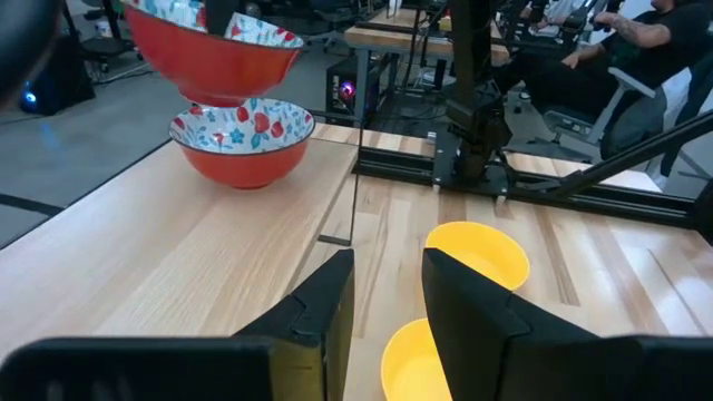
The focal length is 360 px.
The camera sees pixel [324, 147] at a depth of 40.1 centimeters.
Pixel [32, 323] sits 19.9 centimeters from the camera.
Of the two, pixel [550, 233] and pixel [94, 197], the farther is pixel [550, 233].
